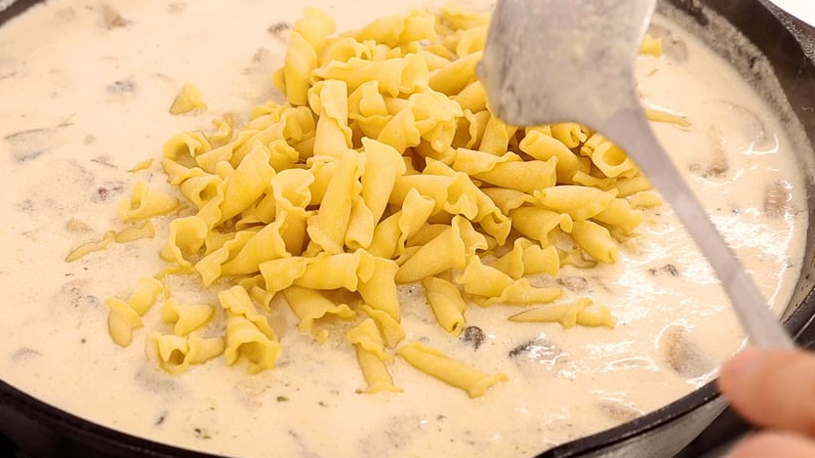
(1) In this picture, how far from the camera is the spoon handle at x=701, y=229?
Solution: 17.4 inches, roughly.
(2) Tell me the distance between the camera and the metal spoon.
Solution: Around 19.8 inches.
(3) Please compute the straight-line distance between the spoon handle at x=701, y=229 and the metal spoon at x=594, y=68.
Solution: Roughly 3.2 inches in a straight line.
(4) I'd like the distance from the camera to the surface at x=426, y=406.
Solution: I'd estimate 21.4 inches.
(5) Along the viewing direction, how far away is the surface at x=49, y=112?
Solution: The camera is 26.8 inches from the surface at x=49, y=112.
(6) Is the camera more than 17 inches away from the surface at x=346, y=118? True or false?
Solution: true
